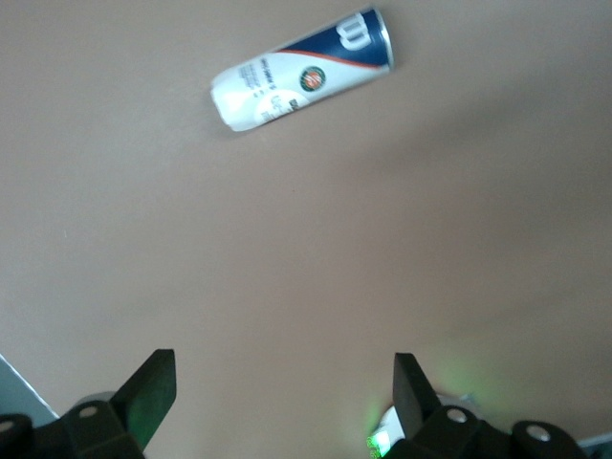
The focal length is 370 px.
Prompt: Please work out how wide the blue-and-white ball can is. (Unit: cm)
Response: 7

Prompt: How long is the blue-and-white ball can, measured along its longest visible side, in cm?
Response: 21

